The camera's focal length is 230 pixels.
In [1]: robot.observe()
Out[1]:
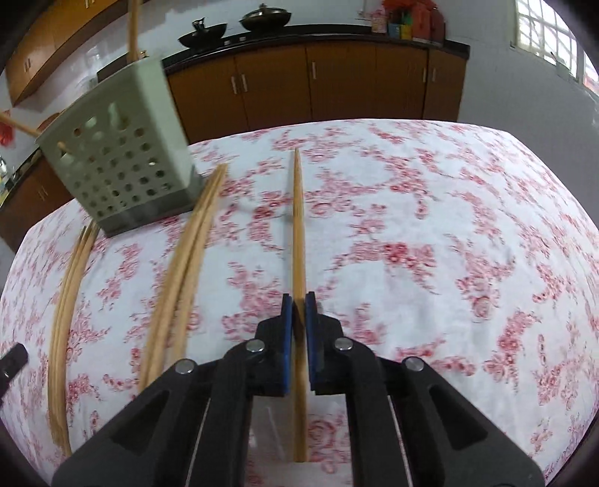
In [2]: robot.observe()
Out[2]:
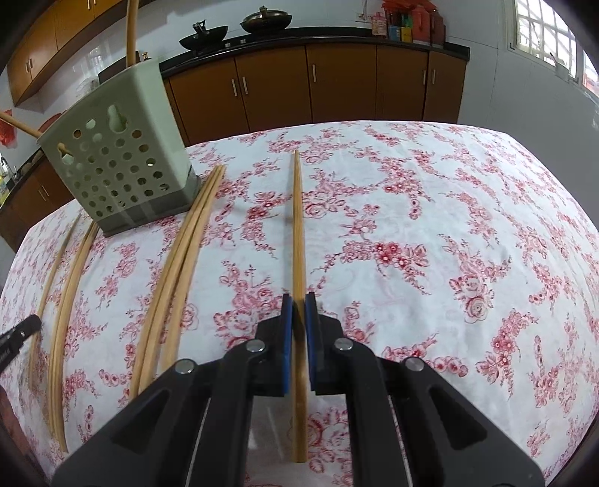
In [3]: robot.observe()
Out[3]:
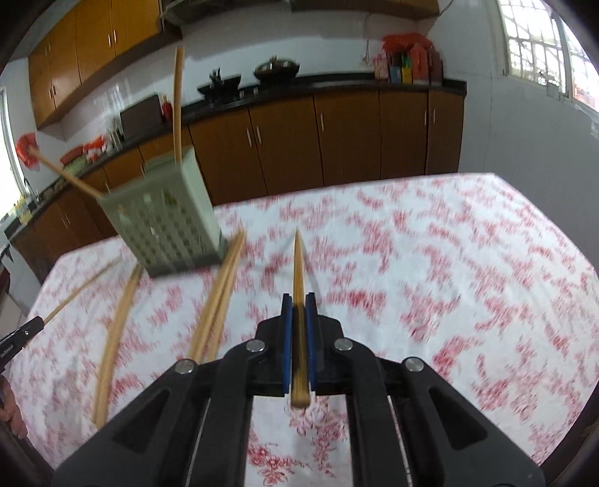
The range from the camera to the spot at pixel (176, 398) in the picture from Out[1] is 5.1 cm.
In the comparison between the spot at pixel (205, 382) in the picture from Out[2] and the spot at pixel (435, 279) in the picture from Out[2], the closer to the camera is the spot at pixel (205, 382) in the picture from Out[2].
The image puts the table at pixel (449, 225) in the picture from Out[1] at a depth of 16.0 cm.
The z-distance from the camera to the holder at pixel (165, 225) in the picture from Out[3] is 24.1 cm.
